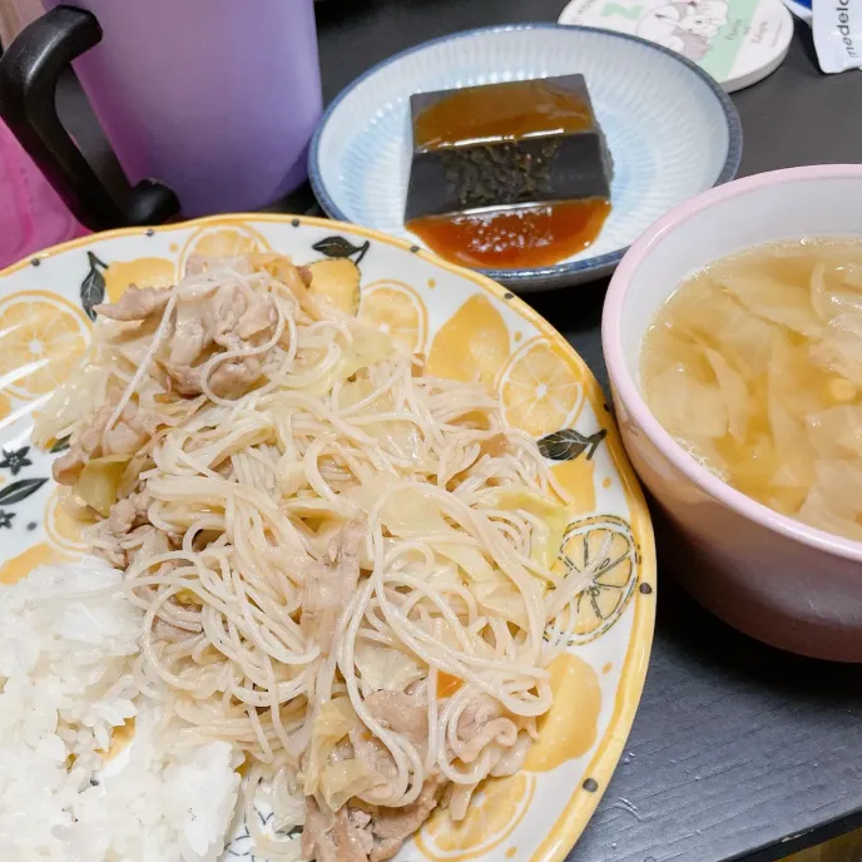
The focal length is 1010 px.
Actual length of the blue and white small plate at [625, 103], please.
Roughly 0.159 meters at its longest.
Ranking the stir-fried rice noodle at [316, 545] and the blue and white small plate at [625, 103] by distance from the camera, which comes out farther?
The blue and white small plate sits farther back.
will need to grip the stir-fried rice noodle at [316, 545], how wide is it
Around 0.113 meters across.
Please report the distance between the lens and the brown sauce at [515, 233].
Depth: 0.348 meters.
What is the real-world size of the brown sauce at [515, 233] at its longest?
I'd say 0.062 meters.
